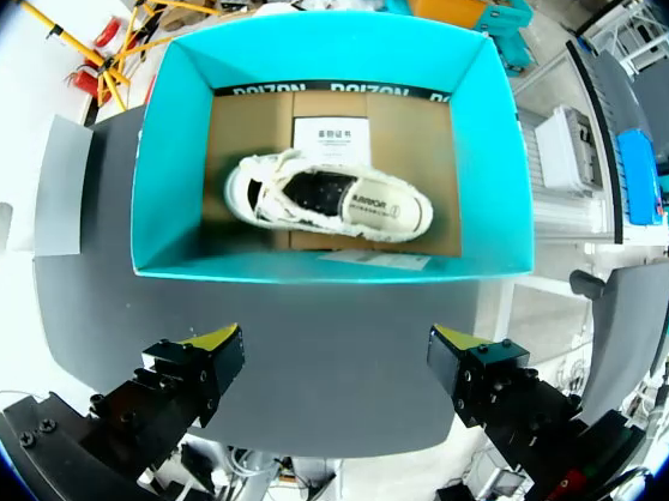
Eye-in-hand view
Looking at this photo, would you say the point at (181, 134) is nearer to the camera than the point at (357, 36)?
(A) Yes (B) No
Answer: B
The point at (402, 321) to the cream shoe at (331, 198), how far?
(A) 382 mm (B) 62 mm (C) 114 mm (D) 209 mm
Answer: D
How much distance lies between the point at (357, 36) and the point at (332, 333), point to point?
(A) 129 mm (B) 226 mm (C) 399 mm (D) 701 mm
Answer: C
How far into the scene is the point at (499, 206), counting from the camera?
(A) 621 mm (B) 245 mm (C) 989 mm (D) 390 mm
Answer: B
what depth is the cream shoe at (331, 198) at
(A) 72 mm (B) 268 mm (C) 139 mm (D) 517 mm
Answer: B
